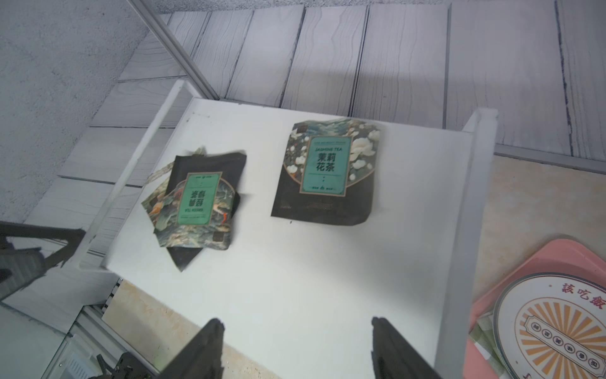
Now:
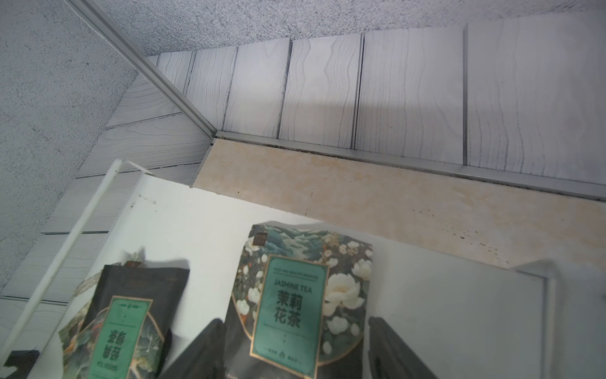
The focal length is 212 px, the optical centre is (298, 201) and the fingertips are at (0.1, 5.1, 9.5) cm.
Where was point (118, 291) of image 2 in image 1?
[192, 170]
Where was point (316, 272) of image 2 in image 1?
[344, 140]
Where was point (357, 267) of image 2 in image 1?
[371, 134]
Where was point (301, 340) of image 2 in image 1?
[335, 177]
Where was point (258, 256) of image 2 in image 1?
[302, 138]
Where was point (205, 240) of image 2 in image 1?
[257, 136]
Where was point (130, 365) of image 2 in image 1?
[212, 207]
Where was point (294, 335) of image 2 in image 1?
[330, 175]
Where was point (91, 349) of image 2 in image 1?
[177, 204]
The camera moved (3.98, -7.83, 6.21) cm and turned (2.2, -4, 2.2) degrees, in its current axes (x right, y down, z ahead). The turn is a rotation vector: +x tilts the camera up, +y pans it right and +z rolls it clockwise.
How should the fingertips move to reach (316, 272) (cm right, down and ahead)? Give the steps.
Same point in image 1: (344, 140)
Lens distortion: small, but non-square pixels can throw off triangulation
Depth by eye ~ 11.6 cm
Right of the camera ~ 1.0 cm
Down from the camera ~ 3.6 cm
Offset = (right, down, depth) - fingertips = (1.0, 3.6, 11.6) - (0.1, 5.1, 9.5) = (0.9, -1.5, 2.1) cm
Between the fingers? no
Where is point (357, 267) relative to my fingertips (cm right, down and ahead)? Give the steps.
Same point in image 1: (371, 134)
Lens distortion: small, but non-square pixels can throw off triangulation
Depth by eye ~ 11.1 cm
Right of the camera ~ 3.1 cm
Down from the camera ~ 3.2 cm
Offset = (right, down, depth) - fingertips = (3.1, 3.2, 11.1) - (0.1, 5.1, 9.5) = (3.0, -1.9, 1.6) cm
Between the fingers? no
